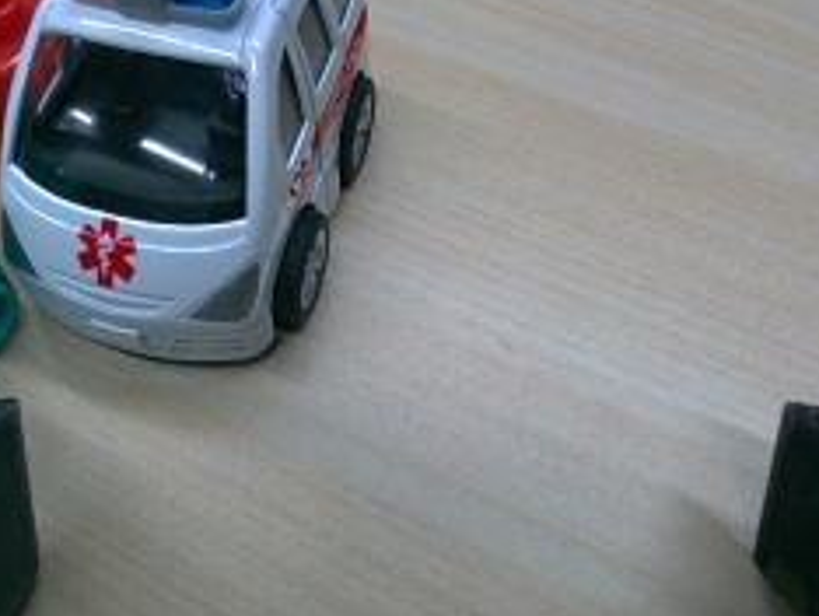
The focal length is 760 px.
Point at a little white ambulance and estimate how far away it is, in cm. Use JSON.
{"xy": [190, 113], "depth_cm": 9.4}
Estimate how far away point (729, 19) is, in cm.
14.6
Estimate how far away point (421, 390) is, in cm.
10.9
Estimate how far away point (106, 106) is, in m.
0.09
